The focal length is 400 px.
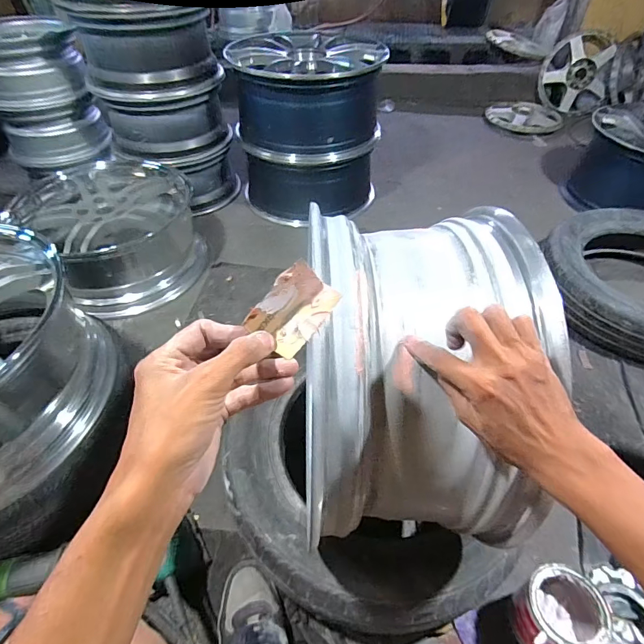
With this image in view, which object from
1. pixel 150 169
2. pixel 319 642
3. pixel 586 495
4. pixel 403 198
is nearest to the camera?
pixel 586 495

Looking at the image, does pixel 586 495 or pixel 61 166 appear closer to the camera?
pixel 586 495

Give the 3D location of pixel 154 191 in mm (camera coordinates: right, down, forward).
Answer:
(-500, -391, 1195)

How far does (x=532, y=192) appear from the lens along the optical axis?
4.693 feet

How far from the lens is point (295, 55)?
125.4cm

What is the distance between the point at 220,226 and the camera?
144.2cm

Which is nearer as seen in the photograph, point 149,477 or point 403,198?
point 149,477

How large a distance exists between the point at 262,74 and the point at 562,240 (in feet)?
3.16

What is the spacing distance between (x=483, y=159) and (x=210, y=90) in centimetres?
108.6

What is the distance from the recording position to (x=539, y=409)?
12.27 inches

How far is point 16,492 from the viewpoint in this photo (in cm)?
65.2

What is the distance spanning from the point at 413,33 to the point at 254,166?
1.41 metres

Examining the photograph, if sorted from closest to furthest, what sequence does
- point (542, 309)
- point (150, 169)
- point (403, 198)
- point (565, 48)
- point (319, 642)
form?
point (542, 309) < point (319, 642) < point (150, 169) < point (403, 198) < point (565, 48)

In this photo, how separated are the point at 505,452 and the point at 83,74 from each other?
65.93 inches

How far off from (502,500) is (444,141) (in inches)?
67.35

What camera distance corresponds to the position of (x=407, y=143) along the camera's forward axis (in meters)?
1.81

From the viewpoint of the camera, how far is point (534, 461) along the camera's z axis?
0.31m

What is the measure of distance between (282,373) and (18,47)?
164.0cm

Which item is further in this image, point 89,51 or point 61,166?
point 61,166

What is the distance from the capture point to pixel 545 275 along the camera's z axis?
40.3cm

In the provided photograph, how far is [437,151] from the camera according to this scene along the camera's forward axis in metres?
1.75

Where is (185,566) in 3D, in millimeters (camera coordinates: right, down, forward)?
(-231, 412, 673)

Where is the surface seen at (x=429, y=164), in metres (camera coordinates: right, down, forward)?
(0.460, -0.672, 1.709)
